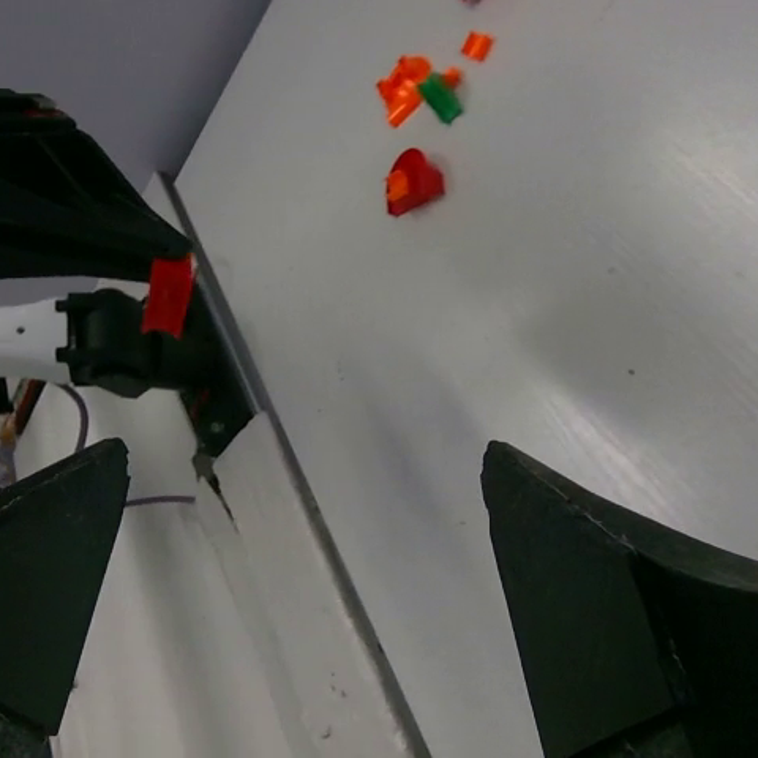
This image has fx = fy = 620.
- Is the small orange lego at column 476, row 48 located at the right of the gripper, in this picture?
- Yes.
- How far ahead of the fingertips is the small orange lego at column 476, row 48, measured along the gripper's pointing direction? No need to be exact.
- Roughly 37 cm.
